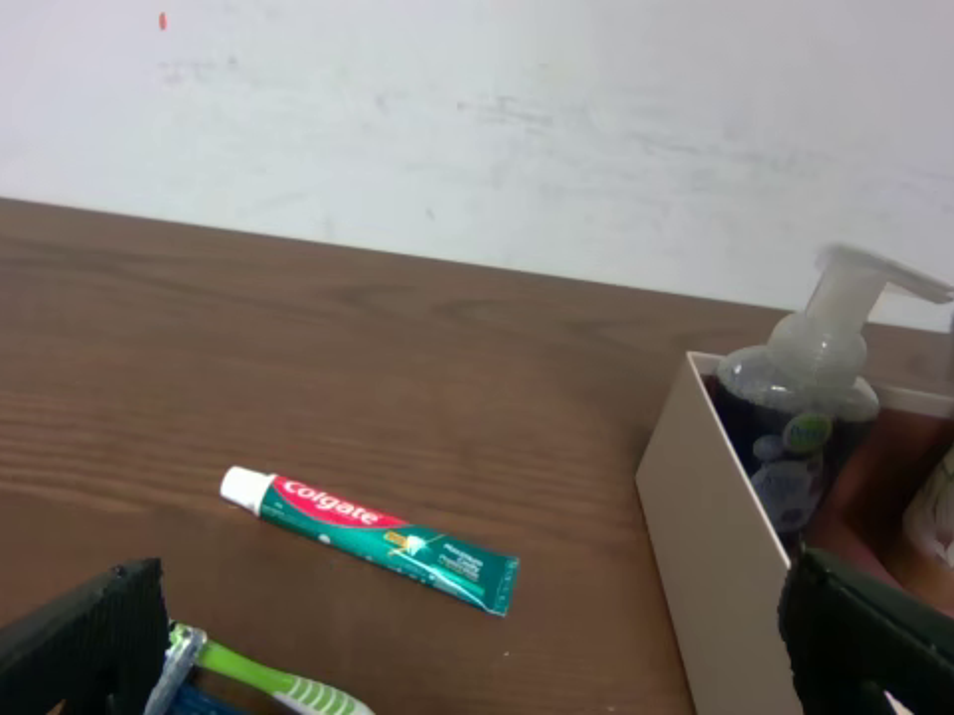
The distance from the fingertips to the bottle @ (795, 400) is 25 cm.
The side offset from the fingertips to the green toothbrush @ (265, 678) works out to 7 cm left.
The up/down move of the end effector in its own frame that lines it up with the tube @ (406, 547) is 14 cm down.
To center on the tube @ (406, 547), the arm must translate left.
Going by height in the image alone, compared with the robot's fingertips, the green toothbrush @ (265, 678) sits lower.
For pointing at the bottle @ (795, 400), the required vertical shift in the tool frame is down.
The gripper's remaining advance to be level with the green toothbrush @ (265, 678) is 9 cm.
